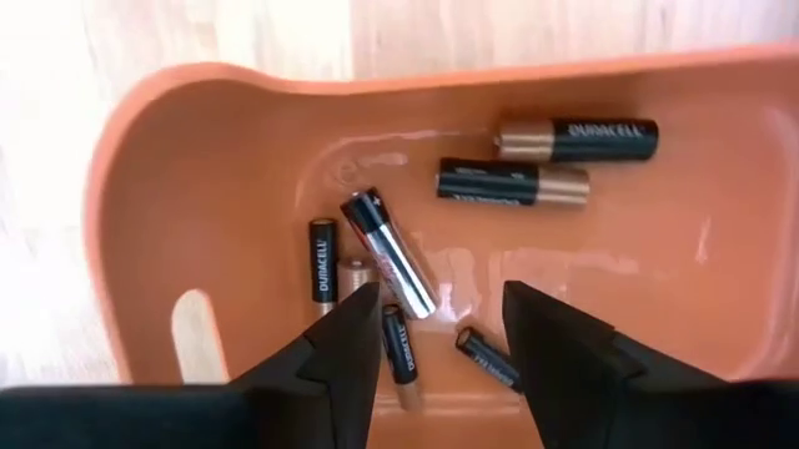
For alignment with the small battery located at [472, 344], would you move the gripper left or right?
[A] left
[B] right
B
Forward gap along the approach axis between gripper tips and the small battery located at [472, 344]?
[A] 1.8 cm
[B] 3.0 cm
B
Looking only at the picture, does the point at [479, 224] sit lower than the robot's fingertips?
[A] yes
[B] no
B
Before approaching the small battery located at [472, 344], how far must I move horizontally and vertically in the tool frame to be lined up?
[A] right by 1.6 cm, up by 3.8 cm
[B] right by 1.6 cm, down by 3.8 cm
B
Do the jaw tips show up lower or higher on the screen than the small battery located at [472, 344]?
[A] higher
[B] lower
A
